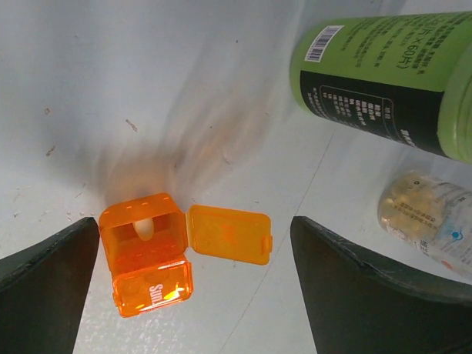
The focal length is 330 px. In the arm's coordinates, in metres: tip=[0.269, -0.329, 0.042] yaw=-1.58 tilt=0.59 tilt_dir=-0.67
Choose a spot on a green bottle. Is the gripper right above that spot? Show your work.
Green bottle: pixel (411, 77)
Spot straight below the gripper: (193, 227)
Offset right in the picture ≈ 0.064 m
Offset up in the picture ≈ 0.066 m
Picture right, in the arm's axes = (cos(yaw), sin(yaw)) = (cos(-1.58), sin(-1.58)) = (-0.009, -1.000)
Picture up, in the arm's axes = (-sin(yaw), cos(yaw)) = (1.000, -0.009)
Move = offset right × picture right + offset up × picture up = 0.064 × (-0.009, -1.000) + 0.066 × (1.000, -0.009) = (0.065, -0.065) m
Goal = tip + move = (0.269, -0.329) + (0.065, -0.065) = (0.334, -0.394) m
Length of the move = √(0.065² + (-0.065)²) = 0.092 m
Lined up (within 0.02 m)? 0.092 ≥ 0.02, so no
